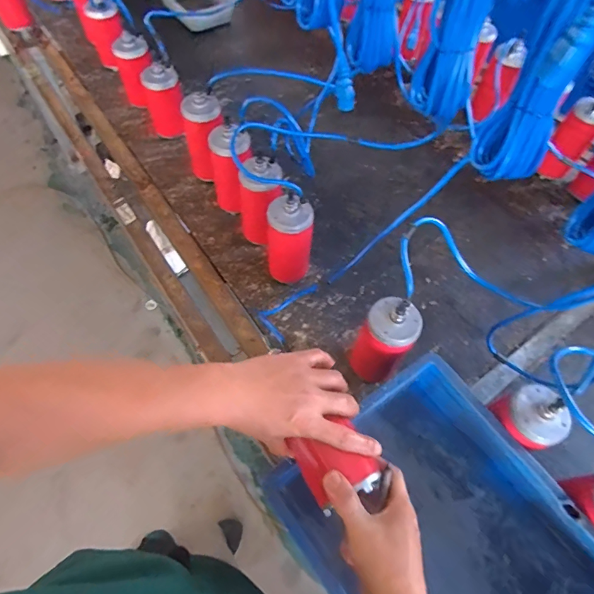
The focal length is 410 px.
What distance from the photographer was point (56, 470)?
118.4cm

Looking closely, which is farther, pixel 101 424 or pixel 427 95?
pixel 427 95

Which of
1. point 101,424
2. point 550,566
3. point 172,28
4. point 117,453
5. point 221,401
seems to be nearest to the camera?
point 101,424

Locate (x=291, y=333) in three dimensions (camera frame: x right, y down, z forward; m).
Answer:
(-0.010, 0.066, 0.737)

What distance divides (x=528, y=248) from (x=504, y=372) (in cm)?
30.3

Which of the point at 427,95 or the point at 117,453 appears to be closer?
the point at 427,95

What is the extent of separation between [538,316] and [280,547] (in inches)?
38.29

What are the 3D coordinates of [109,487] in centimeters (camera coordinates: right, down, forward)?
(-55.9, 56.7, 121.6)

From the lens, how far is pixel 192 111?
758 millimetres

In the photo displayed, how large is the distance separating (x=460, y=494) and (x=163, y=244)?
4.282 feet

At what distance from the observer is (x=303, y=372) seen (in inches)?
17.71

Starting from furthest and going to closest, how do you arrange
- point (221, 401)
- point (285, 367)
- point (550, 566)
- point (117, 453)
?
point (117, 453) > point (550, 566) > point (285, 367) > point (221, 401)

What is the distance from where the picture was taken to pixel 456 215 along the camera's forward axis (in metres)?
0.905

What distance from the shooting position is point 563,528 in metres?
0.502

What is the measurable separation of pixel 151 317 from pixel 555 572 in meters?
1.390

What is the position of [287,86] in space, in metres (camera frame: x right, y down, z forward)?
(-0.026, -0.556, 1.079)

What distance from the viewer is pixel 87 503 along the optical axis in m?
1.186

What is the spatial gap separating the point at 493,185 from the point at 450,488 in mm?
697

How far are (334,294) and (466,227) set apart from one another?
0.352m

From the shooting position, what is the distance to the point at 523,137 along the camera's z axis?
46.4 centimetres

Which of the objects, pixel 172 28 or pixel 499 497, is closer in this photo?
pixel 499 497

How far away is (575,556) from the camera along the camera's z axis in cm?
50.0

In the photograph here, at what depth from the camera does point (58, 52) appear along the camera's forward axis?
110.1 centimetres
